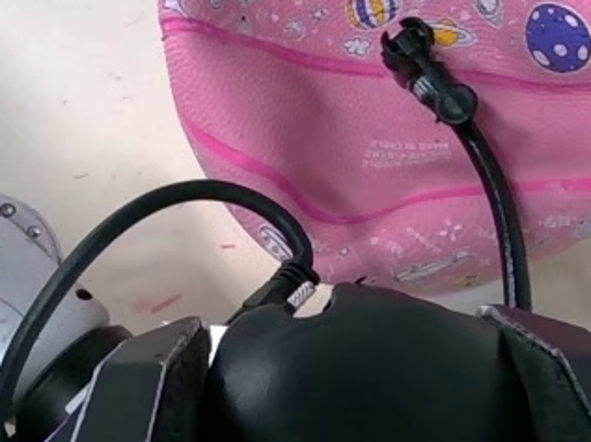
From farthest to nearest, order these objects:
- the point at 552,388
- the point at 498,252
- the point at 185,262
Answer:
the point at 185,262 → the point at 498,252 → the point at 552,388

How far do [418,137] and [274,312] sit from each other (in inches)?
7.05

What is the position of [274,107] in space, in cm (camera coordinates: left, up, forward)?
(0.8, 4.0, 26.5)

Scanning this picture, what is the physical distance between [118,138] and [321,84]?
149 millimetres

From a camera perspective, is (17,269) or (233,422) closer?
(233,422)

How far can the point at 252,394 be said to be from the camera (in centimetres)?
8.1

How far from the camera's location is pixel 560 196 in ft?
0.752

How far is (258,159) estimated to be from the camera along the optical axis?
258 millimetres

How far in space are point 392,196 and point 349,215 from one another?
0.052 ft

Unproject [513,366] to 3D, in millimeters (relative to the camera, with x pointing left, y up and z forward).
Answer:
(-26, -17, 86)

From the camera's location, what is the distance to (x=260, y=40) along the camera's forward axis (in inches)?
10.45

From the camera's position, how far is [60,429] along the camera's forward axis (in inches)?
2.65

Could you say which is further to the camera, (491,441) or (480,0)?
(480,0)

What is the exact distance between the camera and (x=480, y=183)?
235mm

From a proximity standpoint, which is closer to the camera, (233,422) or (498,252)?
(233,422)

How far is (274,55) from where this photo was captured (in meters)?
0.267

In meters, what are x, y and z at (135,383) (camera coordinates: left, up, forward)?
(0.016, -0.016, 0.073)

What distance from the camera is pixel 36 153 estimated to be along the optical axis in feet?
1.266

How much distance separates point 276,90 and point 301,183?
35 millimetres

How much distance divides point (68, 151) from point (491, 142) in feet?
0.751

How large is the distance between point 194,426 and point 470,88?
0.186 meters

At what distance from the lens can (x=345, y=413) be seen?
76 millimetres

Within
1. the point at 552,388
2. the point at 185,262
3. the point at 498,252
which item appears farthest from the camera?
the point at 185,262
